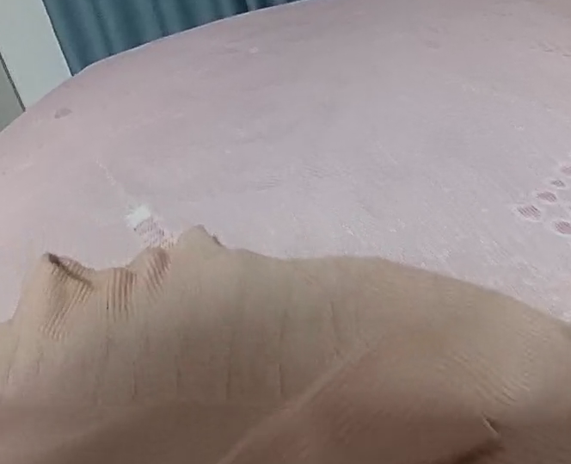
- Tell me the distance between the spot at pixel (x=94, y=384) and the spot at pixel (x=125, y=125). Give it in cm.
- 50.5 cm
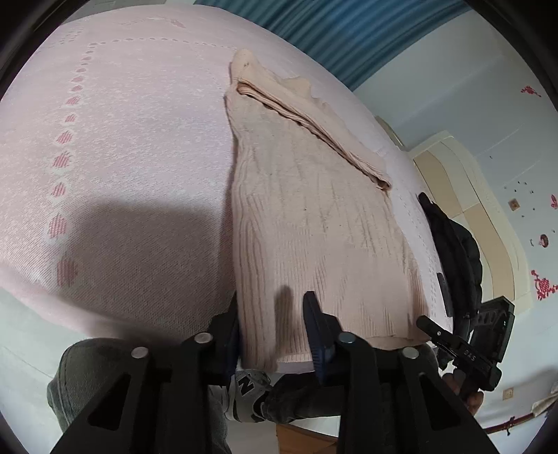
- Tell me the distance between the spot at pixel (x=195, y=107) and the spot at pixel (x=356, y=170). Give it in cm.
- 27.2 cm
